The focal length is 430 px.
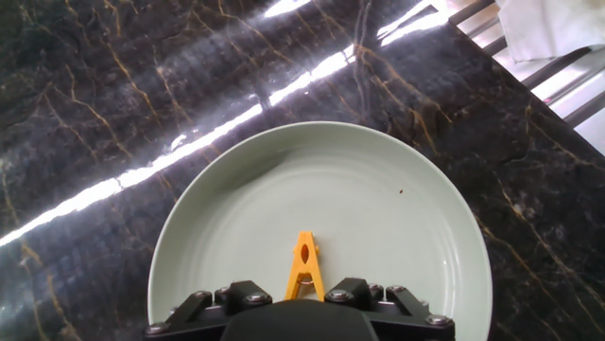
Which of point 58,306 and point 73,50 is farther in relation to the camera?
point 73,50

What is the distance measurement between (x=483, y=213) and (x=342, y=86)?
139 mm

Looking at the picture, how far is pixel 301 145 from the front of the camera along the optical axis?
0.971ft

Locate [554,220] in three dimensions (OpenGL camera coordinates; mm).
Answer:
(158, -34, -272)

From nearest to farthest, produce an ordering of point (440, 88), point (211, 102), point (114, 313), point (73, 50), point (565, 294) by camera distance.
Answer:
point (565, 294) → point (114, 313) → point (440, 88) → point (211, 102) → point (73, 50)

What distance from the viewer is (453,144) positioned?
0.991 feet

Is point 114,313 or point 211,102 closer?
point 114,313

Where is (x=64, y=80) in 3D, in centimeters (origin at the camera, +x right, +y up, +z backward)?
(-20.9, 7.4, -37.3)

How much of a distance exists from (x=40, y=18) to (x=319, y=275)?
0.366m

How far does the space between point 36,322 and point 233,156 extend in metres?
0.172

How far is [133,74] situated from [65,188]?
0.109 metres

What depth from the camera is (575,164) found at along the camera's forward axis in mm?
285

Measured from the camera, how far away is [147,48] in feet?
1.234

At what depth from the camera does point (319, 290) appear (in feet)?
0.848

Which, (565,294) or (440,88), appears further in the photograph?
(440,88)

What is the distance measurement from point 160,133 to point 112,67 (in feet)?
0.284

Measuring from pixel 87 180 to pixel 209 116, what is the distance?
0.340 ft

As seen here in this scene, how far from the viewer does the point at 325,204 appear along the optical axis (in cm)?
29.1

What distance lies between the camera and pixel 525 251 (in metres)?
0.266

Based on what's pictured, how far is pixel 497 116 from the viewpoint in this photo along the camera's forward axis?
0.307m

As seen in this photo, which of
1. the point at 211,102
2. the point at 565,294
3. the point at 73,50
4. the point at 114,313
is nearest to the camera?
the point at 565,294

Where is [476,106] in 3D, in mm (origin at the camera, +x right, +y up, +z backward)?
(125, 44, -312)

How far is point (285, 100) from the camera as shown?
1.101 feet
